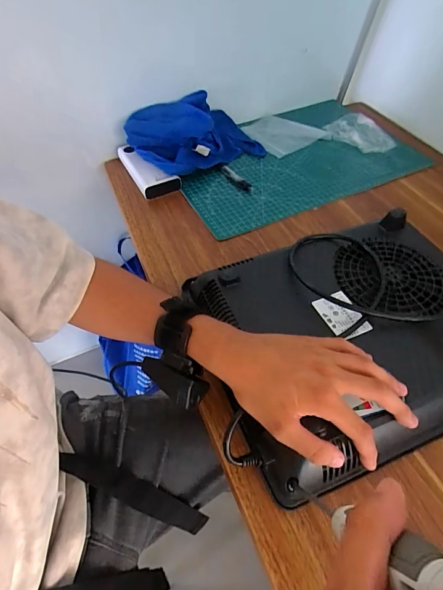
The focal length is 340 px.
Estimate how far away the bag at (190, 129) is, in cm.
62.1
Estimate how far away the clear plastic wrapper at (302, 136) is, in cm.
66.5
